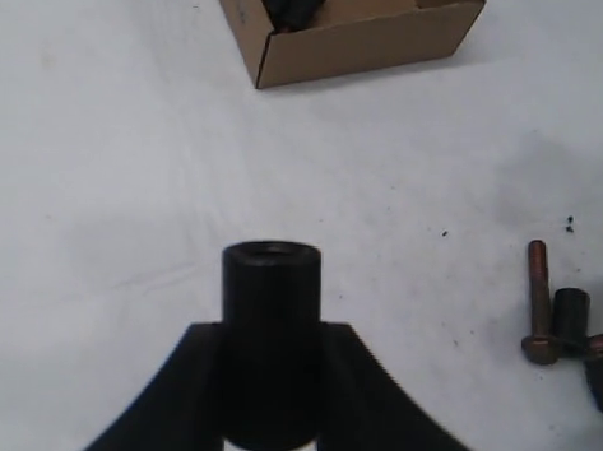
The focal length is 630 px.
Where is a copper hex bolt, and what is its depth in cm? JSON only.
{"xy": [538, 347], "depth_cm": 32.9}
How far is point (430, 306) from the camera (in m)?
0.343
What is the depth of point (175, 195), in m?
0.349
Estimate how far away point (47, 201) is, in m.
0.335
